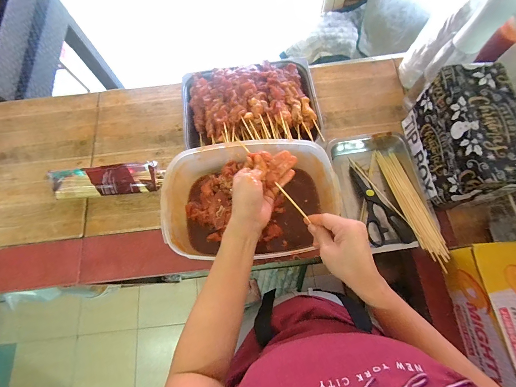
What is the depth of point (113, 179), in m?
0.58
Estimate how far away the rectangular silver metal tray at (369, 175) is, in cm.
57.3
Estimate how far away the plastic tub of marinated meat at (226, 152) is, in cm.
52.3
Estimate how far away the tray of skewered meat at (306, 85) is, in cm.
61.7
